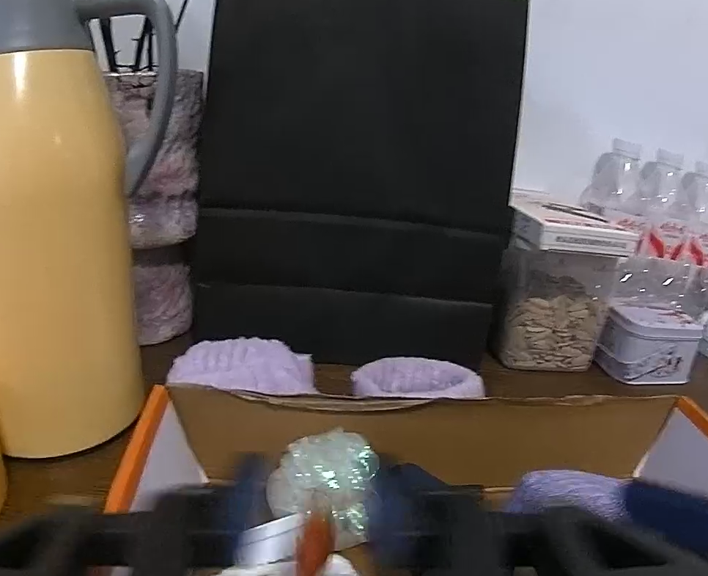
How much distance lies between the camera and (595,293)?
468mm

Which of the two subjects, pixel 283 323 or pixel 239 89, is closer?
pixel 239 89

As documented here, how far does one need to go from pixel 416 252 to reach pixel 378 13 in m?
0.198

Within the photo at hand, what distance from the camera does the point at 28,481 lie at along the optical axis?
10.87 inches

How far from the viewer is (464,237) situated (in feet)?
1.465

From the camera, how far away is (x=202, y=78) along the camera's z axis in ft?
1.381

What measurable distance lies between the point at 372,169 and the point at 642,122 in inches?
13.66

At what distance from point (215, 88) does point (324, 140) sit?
0.096 meters

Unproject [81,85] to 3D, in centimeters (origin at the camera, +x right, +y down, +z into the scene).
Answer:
(-15.6, -12.2, 27.5)

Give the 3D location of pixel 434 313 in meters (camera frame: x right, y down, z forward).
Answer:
(0.069, 0.022, 0.464)

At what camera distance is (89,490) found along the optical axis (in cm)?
28.2

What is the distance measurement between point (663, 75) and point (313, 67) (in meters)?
0.413

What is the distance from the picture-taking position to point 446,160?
0.427 m

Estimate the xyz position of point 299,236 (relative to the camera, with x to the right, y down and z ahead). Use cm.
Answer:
(-4.4, -4.2, 44.4)

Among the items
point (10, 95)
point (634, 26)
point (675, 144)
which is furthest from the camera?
point (675, 144)

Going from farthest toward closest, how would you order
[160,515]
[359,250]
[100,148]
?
[359,250] → [100,148] → [160,515]

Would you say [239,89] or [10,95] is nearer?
[10,95]

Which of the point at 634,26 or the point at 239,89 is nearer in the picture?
the point at 239,89

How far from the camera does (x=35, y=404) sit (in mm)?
284

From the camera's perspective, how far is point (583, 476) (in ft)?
0.764

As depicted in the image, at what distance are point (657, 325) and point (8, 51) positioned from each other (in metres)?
0.564

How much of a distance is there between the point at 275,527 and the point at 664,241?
0.514 metres

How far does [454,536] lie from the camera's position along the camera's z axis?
0.083m
